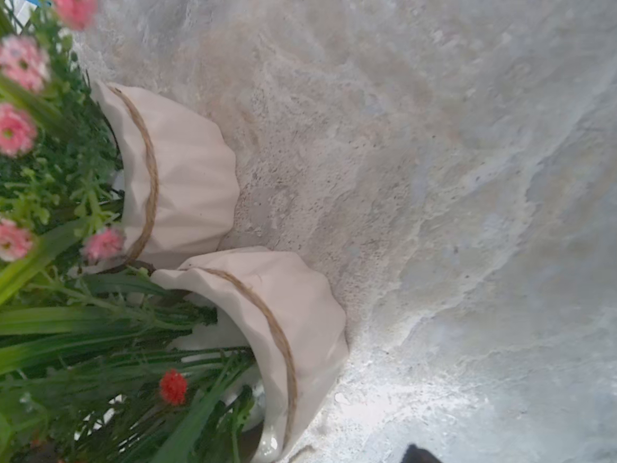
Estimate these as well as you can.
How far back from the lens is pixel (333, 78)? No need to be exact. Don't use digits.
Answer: nineteen centimetres
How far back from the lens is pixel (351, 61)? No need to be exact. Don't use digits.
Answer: nineteen centimetres
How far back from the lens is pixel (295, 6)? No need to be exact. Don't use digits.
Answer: nineteen centimetres
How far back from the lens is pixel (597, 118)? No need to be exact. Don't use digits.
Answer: sixteen centimetres
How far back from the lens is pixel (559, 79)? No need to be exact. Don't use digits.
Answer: sixteen centimetres
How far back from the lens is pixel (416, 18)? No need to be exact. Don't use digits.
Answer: eighteen centimetres
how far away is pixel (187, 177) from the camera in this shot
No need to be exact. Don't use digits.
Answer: sixteen centimetres
